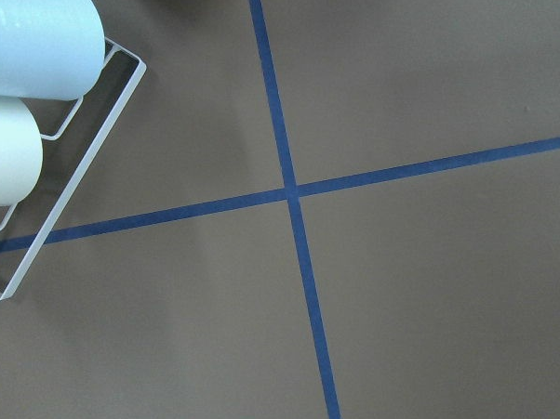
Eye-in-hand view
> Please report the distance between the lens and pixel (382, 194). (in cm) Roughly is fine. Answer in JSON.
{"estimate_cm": 36}
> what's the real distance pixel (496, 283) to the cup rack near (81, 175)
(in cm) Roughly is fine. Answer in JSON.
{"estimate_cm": 35}
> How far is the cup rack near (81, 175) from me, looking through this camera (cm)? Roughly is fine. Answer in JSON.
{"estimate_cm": 36}
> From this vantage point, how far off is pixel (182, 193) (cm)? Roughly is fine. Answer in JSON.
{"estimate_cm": 36}
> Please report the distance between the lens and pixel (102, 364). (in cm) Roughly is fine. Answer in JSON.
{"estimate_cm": 36}
